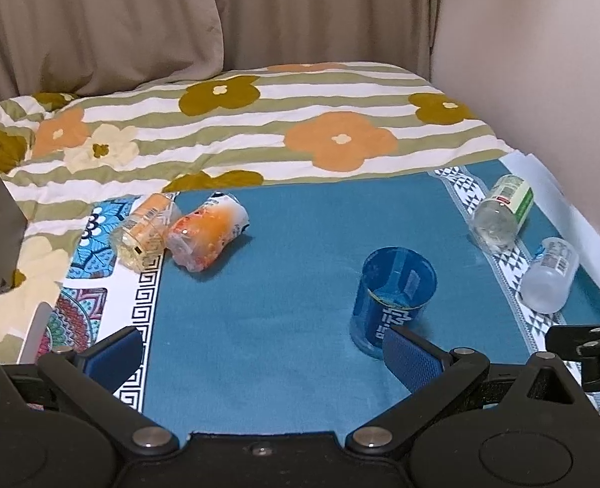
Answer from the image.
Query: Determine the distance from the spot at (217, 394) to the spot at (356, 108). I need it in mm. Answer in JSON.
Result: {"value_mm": 950}
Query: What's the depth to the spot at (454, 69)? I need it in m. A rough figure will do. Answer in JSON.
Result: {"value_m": 1.27}
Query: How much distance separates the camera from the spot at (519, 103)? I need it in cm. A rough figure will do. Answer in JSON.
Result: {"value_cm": 98}
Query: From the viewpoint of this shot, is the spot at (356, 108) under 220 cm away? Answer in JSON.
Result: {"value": true}
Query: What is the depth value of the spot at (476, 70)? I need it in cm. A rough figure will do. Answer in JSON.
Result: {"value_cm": 114}
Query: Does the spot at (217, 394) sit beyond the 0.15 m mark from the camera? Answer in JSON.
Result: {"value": true}
